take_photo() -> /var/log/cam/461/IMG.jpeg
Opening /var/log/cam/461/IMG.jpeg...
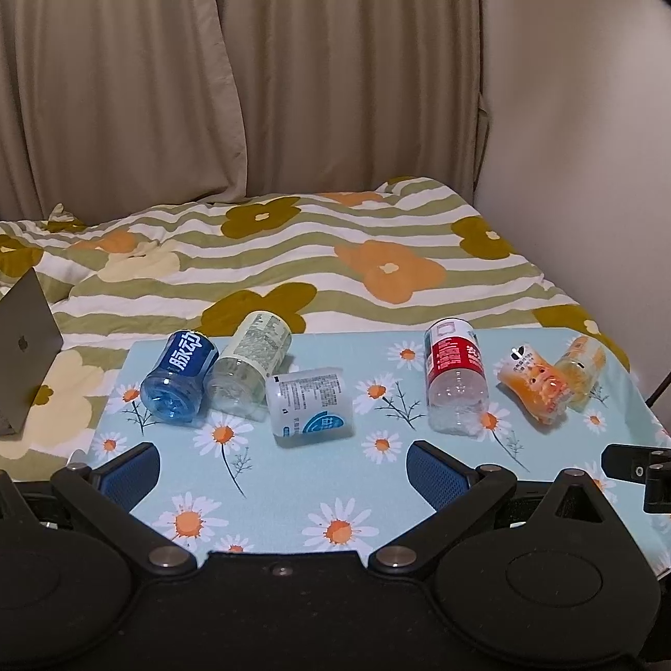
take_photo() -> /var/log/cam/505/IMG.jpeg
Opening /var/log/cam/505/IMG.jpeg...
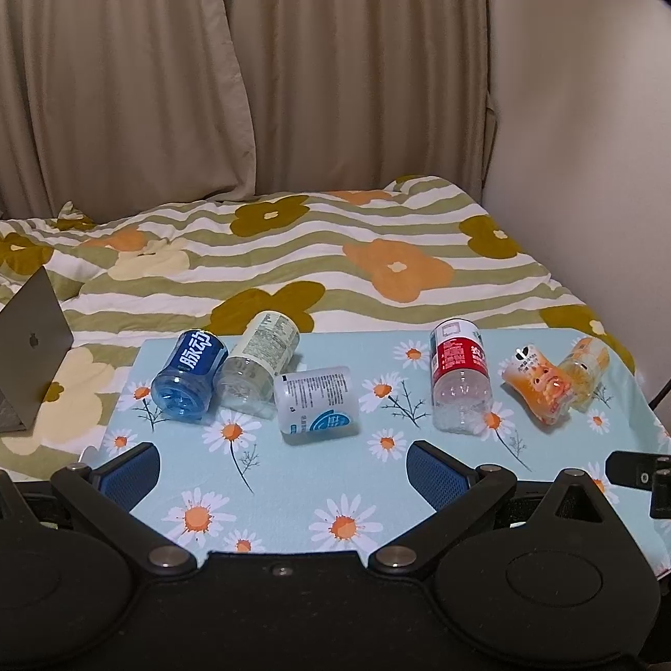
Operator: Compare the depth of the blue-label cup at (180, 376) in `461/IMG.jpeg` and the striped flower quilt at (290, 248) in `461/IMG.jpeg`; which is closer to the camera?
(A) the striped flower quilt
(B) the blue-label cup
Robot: (B)
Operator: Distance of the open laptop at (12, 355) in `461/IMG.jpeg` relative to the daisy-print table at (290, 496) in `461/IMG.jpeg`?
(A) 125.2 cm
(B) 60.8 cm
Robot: (B)
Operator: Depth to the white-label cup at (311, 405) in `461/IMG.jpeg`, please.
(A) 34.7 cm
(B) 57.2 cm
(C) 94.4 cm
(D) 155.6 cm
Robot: (A)
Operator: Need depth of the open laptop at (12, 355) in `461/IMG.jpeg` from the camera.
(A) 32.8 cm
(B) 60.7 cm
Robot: (B)
